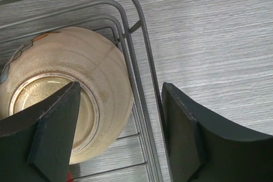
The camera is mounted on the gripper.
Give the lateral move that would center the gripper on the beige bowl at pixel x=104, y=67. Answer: The side offset from the fingertips to the beige bowl at pixel x=104, y=67 works out to 1.0cm left.
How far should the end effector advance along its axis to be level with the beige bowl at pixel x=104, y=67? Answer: The approach-axis offset between the TCP and the beige bowl at pixel x=104, y=67 is 1.7cm.
